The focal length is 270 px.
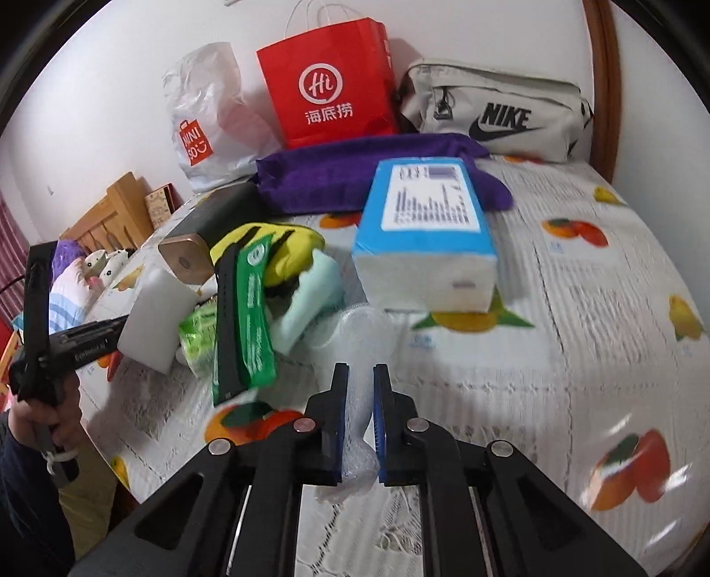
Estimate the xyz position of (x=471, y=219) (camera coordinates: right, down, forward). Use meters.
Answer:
(0.073, -0.055, 0.164)

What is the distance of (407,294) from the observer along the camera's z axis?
181 mm

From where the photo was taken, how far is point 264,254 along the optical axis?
0.613 feet

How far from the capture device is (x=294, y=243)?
0.20 m

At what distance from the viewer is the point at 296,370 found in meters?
0.18

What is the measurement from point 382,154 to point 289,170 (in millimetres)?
175

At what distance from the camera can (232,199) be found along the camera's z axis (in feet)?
0.89

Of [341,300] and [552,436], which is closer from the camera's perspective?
[552,436]

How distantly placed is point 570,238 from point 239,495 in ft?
1.04

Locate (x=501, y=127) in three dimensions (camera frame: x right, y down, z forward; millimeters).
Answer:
(236, -294, 346)

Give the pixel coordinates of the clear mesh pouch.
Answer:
(360, 400)

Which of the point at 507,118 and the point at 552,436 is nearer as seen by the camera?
the point at 552,436

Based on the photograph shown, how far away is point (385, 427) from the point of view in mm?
75

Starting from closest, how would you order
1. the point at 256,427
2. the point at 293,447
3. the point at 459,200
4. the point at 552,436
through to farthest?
the point at 293,447, the point at 552,436, the point at 256,427, the point at 459,200

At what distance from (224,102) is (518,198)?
21.08 inches

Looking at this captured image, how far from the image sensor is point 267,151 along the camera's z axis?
49.2 cm

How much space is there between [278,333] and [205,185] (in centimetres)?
56.1

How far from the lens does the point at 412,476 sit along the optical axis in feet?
0.20
